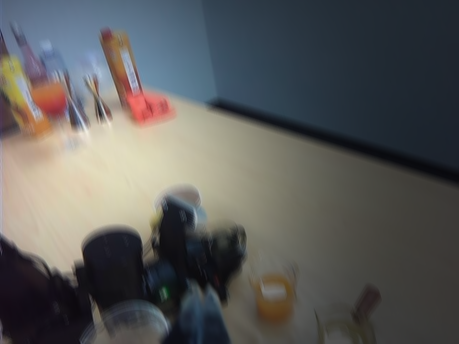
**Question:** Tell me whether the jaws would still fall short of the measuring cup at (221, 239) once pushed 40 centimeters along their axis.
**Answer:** no

